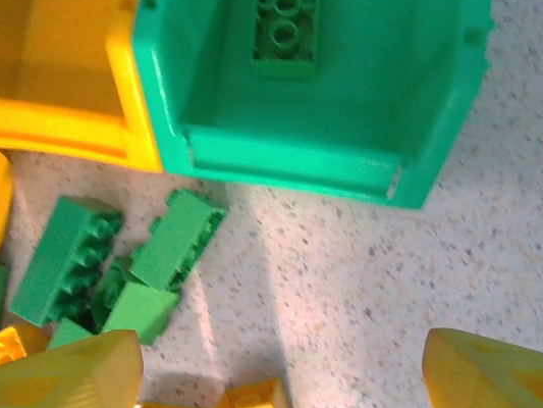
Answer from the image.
I need to know which of the green bin seen at (427,106) and the surface at (96,186) is farther from the camera.
=> The more distant is the surface at (96,186).
I need to know which of the surface at (282,1) and the surface at (53,28) is farther from the camera.
=> The more distant is the surface at (53,28).
Determine the distance from the green bin seen at (427,106) to the surface at (270,223).
=> Looks like 99 millimetres.
What's the distance from my viewpoint to the surface at (270,223)?
=> Maybe 214 millimetres.
Does the surface at (447,218) lie beyond 280 millimetres of the camera? (Y/N)
=> N
So how far away from us is the surface at (469,265) in this picture?
=> Maybe 199 millimetres.
